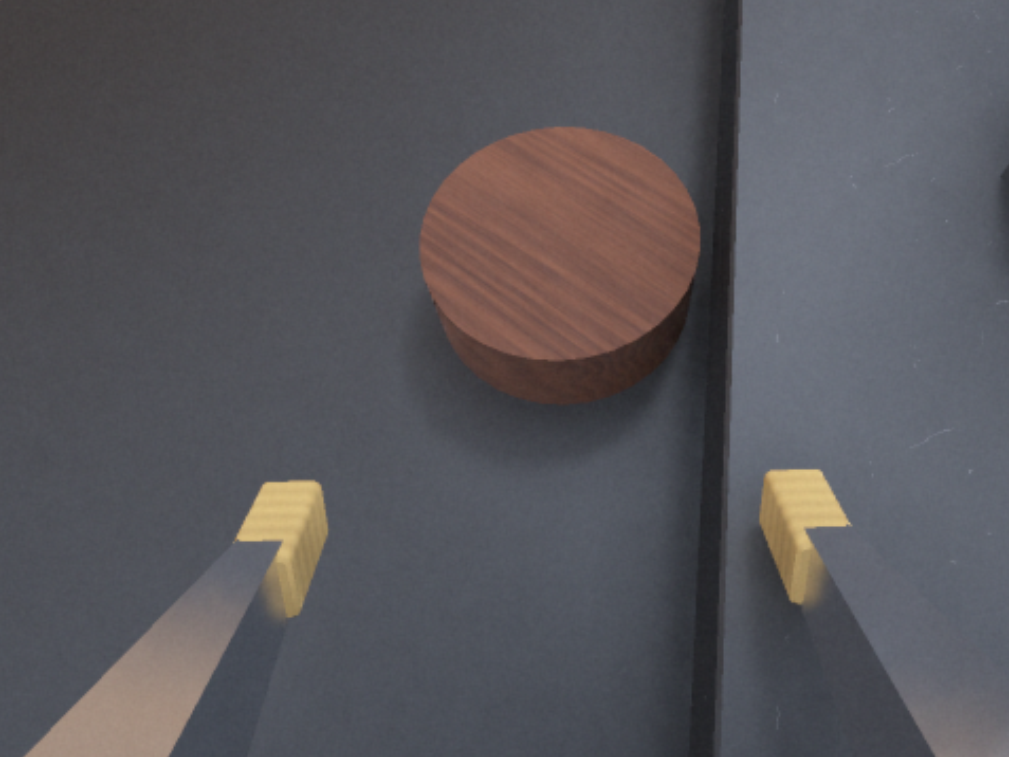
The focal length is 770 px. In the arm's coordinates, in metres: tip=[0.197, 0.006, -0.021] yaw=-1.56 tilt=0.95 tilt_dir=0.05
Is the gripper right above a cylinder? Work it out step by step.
Cylinder: pixel (561, 263)
Where the gripper would land, going straight down: (559, 562)
Offset right in the image ≈ 0.004 m
Offset up in the image ≈ 0.055 m
Image right, in the arm's axes = (cos(yaw), sin(yaw)) = (cos(-1.56), sin(-1.56)) = (0.011, -1.000)
Image up, in the arm's axes = (-sin(yaw), cos(yaw)) = (1.000, 0.011)
Move = offset right · image right + offset up · image up = 0.004 · (0.011, -1.000) + 0.055 · (1.000, 0.011) = (0.055, -0.003) m
New position = tip + move = (0.197, 0.006) + (0.055, -0.003) = (0.252, 0.003) m
Distance to move = √(0.055² + (-0.003)²) = 0.055 m
Lined up (within 0.02 m)? 0.055 ≥ 0.02, so no
